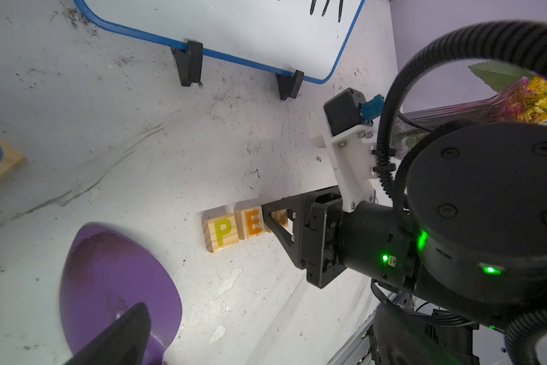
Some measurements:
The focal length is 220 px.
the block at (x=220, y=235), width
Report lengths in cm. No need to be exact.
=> Roughly 3 centimetres
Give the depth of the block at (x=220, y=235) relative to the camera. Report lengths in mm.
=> Roughly 218 millimetres
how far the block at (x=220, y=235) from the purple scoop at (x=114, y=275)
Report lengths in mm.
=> Roughly 89 millimetres
